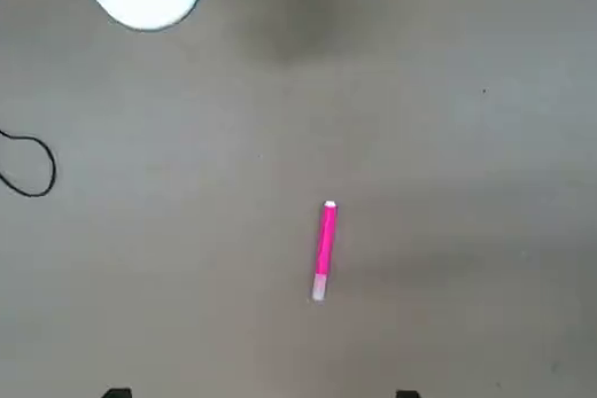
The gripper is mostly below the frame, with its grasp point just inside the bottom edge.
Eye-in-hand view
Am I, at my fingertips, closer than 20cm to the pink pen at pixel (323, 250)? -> no
